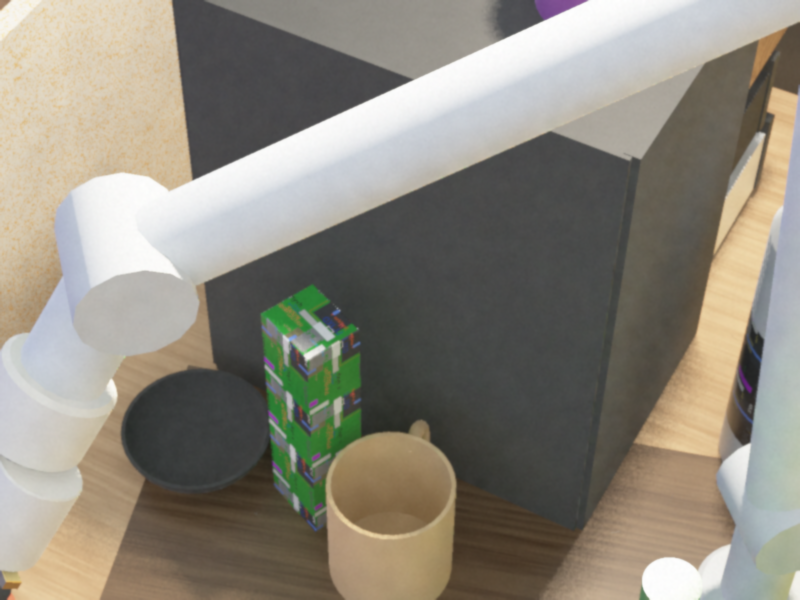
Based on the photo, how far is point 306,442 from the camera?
1.184m

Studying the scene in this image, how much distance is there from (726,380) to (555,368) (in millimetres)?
262

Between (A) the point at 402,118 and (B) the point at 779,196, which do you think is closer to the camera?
(A) the point at 402,118

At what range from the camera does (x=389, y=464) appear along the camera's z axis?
122.2 centimetres

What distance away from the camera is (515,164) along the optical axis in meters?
1.029

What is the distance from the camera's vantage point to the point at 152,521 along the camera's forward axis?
126.5 cm

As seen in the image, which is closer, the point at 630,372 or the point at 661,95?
the point at 661,95

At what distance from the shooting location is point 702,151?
1.128 metres

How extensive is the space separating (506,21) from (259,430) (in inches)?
15.61

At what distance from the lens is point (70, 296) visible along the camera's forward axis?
0.828m

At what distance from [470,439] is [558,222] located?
255mm

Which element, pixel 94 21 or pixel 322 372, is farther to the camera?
pixel 94 21

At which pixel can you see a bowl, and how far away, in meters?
(196, 430), 1.314 meters

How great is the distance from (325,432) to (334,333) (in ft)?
0.288

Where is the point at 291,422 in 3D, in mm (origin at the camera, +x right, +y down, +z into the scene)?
(-74, 83, 1189)

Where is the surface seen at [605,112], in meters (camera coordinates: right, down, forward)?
(0.118, -0.108, 1.006)

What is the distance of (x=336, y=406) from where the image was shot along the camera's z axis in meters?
1.168

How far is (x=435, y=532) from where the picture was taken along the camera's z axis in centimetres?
115.6
